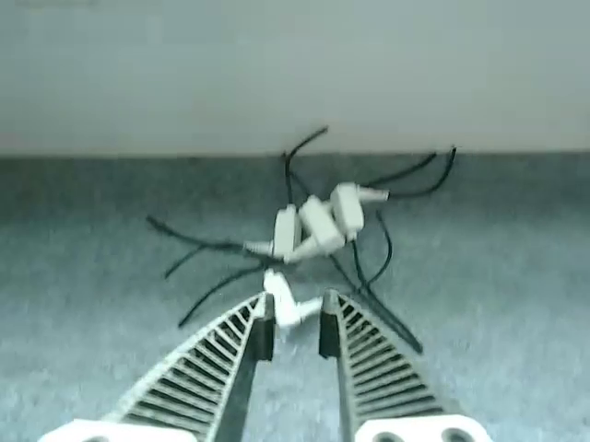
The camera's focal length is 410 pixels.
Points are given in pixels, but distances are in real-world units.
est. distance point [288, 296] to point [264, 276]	2.0 inches.
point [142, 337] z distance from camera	15.8 inches.
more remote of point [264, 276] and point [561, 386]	Point [264, 276].
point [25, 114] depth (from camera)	19.9 inches.
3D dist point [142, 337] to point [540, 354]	14.2 inches.
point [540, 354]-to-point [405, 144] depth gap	5.8 inches.
